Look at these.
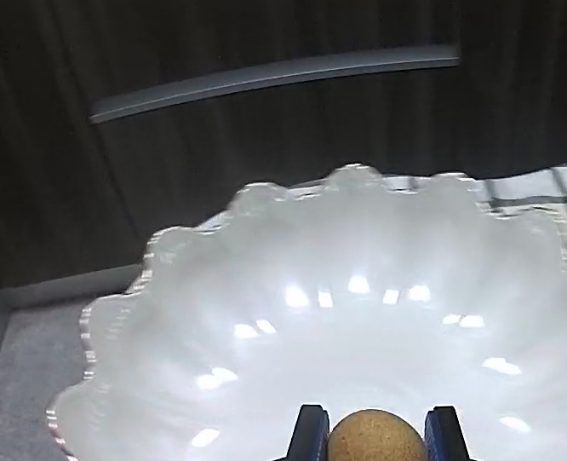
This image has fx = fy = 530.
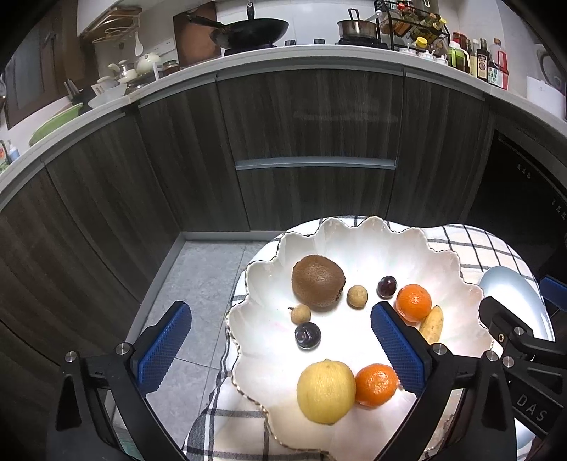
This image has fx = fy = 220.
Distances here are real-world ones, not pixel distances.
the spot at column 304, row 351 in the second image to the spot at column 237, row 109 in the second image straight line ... 703 millimetres.
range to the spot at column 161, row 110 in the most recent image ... 609 millimetres.
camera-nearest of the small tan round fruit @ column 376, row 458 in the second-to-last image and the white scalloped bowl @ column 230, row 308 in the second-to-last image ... The small tan round fruit.
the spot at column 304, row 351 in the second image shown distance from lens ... 222 millimetres.
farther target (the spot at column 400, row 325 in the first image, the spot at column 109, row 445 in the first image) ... The spot at column 400, row 325 in the first image.
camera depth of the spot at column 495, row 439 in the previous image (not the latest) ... 238 millimetres.
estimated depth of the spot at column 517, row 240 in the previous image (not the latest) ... 282 millimetres.
